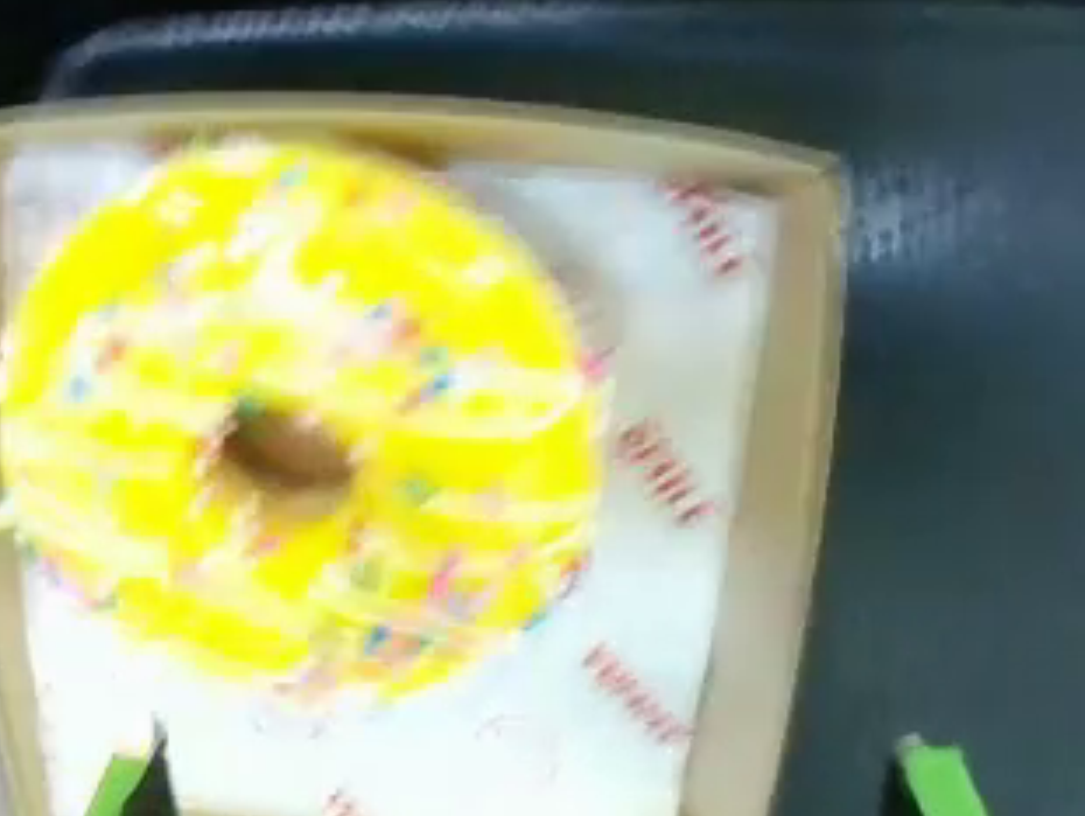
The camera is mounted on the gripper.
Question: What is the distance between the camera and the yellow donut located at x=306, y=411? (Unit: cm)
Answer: 17.9 centimetres

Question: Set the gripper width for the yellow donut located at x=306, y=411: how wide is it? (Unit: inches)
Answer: 3.6 inches

